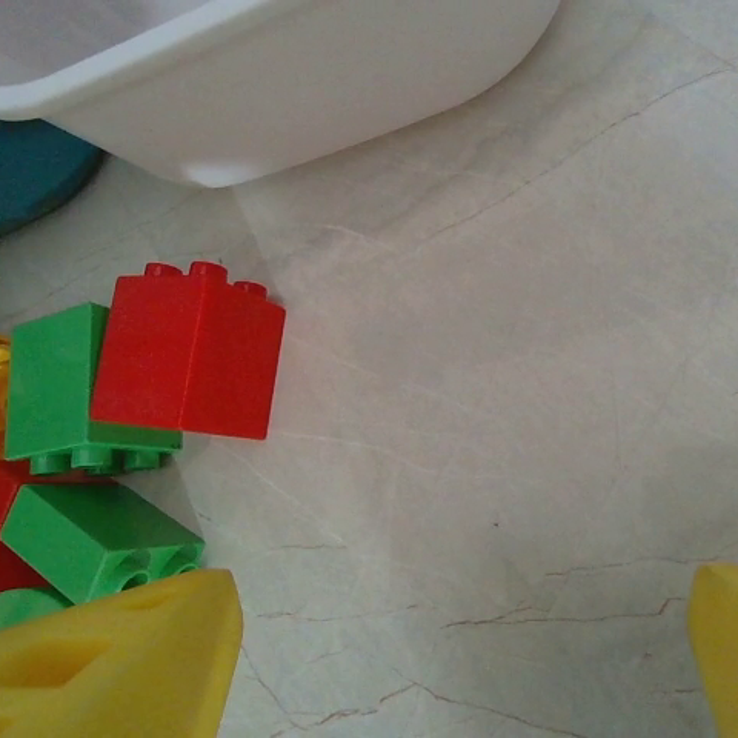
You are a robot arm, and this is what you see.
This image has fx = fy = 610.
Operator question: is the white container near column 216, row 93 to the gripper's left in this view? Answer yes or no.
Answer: Yes
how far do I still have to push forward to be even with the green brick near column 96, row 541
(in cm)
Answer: 4 cm
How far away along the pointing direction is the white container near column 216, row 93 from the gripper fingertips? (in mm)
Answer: 77 mm
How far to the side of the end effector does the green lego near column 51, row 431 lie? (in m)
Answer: Left by 0.11 m
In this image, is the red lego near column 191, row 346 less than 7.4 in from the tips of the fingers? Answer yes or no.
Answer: Yes
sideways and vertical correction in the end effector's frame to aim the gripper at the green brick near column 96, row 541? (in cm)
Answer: Left by 9 cm, down by 3 cm
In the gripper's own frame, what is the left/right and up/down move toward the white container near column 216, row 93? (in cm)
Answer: Left by 5 cm, up by 7 cm
